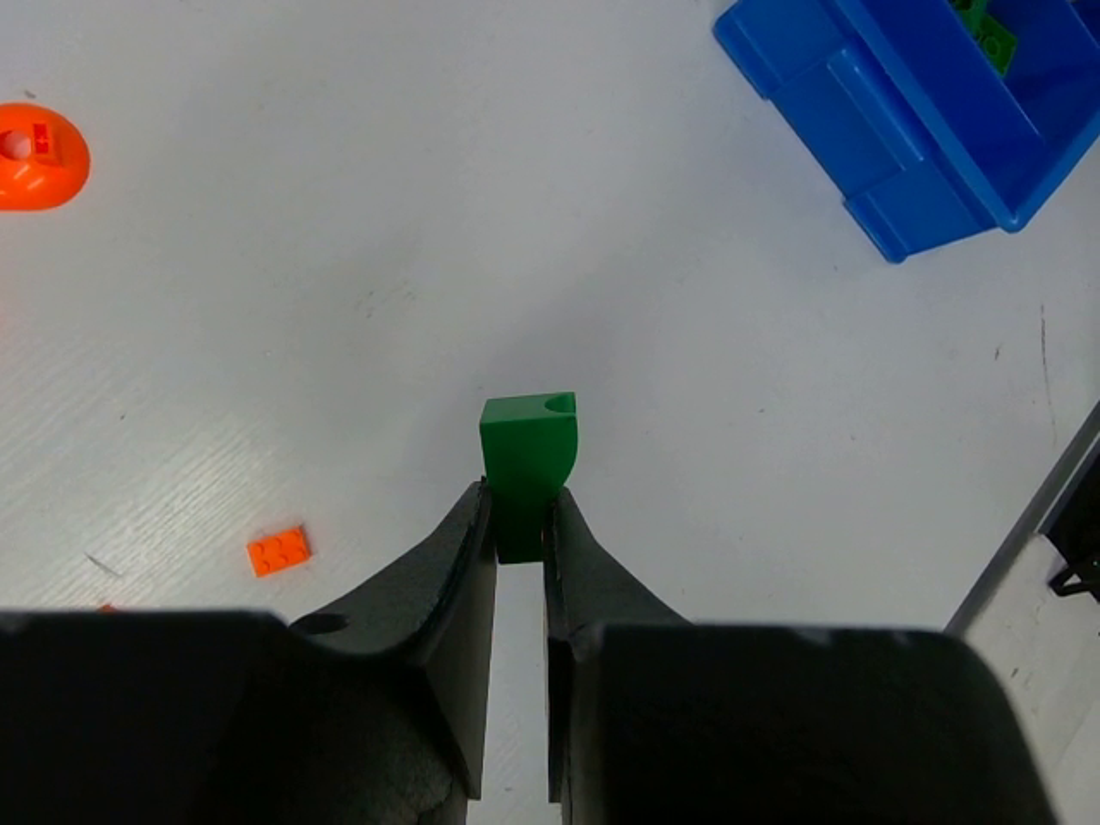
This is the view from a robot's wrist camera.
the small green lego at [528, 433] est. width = 16 millimeters.
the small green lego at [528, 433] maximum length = 35 millimeters.
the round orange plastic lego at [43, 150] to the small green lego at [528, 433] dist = 281 millimeters.
